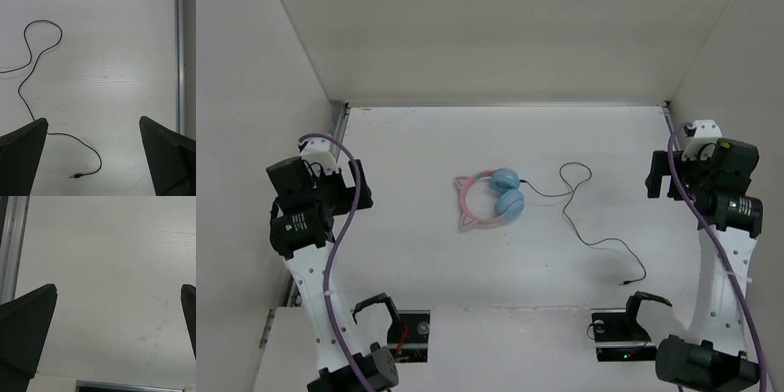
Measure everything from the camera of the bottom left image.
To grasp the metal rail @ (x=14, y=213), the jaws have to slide left.
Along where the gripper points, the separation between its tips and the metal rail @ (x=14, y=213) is 25.3 centimeters.
